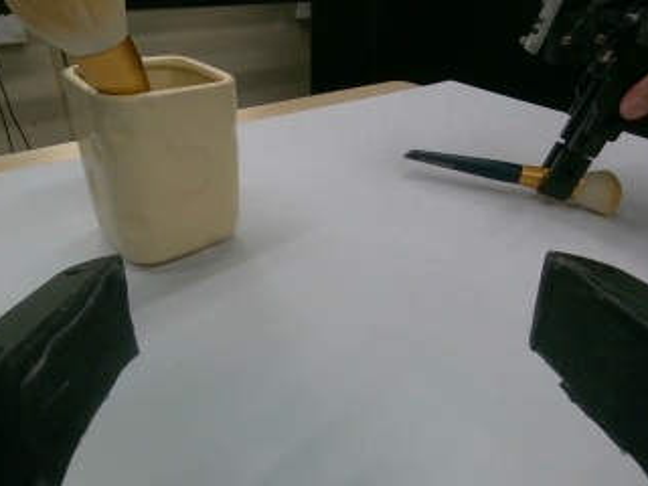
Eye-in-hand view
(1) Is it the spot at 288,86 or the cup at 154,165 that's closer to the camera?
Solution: The cup at 154,165.
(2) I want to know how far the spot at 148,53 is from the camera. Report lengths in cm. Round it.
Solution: 140 cm.
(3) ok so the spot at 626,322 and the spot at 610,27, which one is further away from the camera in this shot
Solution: The spot at 610,27.
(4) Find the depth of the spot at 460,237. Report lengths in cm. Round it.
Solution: 33 cm.
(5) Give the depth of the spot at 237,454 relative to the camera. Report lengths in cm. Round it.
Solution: 18 cm.
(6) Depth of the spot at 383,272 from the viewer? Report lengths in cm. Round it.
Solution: 29 cm.
